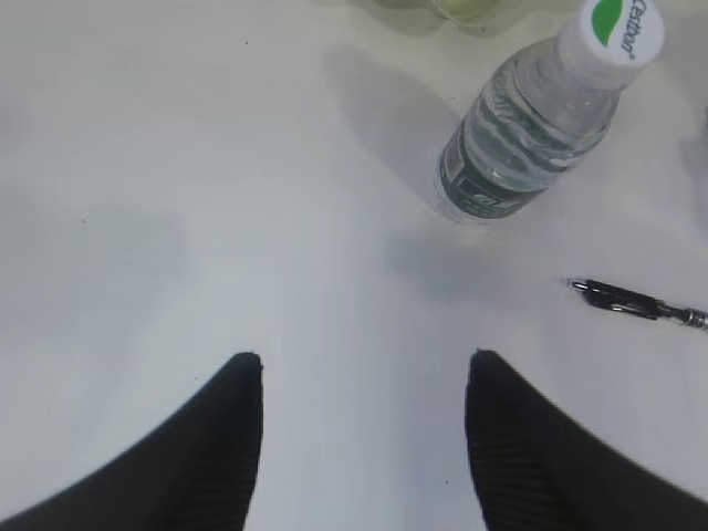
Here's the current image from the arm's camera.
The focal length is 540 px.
Operator: How long is a straight line from the fingertips to the bottle at [544, 110] in centimeters?
Robot: 15.5cm.
Operator: How much does the wrist need to advance for the fingertips to be even with the black pen in centimeters?
Robot: 21.1cm.
Operator: Estimate the sideways and vertical offset of the cap from the gripper's line of sight. Answer in centimeters.
Robot: Right 8.5cm; up 7.2cm.
